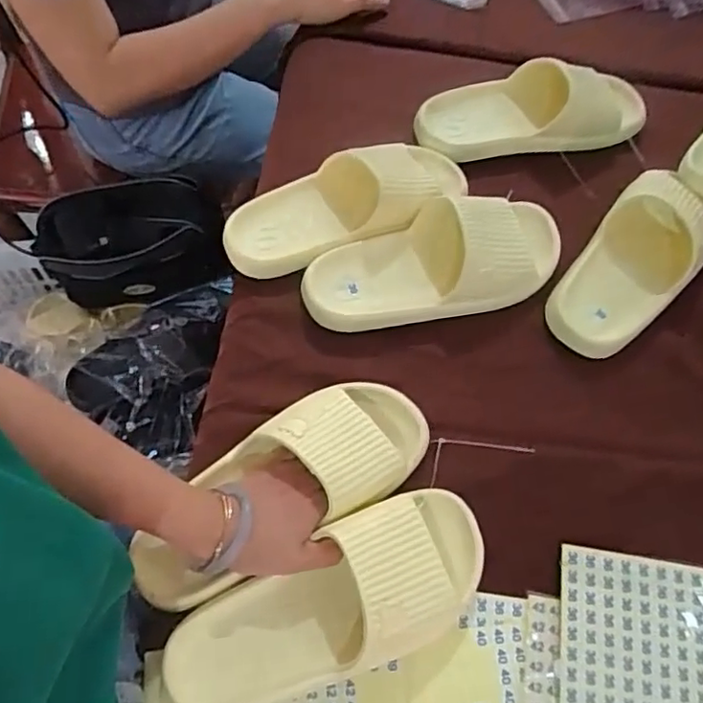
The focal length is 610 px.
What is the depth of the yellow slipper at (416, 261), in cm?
57.6
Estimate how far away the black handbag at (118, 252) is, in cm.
95.8
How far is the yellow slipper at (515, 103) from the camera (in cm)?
67.6
